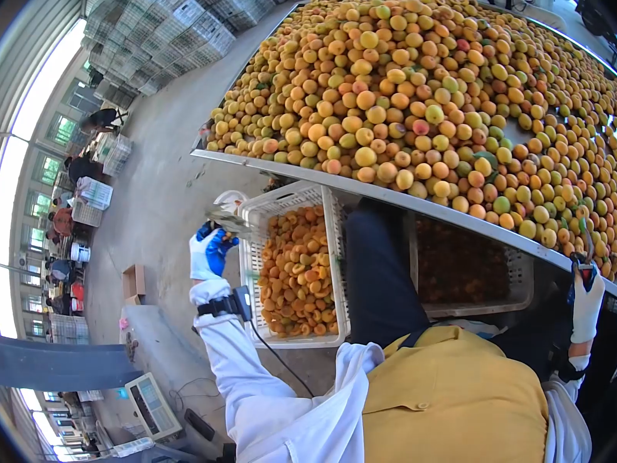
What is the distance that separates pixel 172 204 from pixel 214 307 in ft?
4.774

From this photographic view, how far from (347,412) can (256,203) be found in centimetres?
78.0

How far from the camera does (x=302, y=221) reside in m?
0.939

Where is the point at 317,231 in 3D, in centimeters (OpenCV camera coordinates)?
(3.3, 0.1, 85.2)

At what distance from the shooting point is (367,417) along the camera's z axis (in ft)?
0.650

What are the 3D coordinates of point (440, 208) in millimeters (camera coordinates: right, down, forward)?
(253, -44, 405)

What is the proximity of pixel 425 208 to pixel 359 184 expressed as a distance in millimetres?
146

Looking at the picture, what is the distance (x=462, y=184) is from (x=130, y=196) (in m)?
2.725

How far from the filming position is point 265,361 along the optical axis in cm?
95.5

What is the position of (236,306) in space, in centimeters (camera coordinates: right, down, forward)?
(-13.9, 14.4, 42.5)

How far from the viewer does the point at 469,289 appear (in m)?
0.593

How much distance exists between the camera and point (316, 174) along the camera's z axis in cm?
53.3

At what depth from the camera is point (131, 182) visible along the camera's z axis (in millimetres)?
2005

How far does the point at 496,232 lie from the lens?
341 mm

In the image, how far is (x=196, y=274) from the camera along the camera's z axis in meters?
0.414

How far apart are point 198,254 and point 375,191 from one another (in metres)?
0.377

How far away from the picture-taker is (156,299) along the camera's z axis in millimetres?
1413

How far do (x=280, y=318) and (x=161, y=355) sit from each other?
0.716 meters
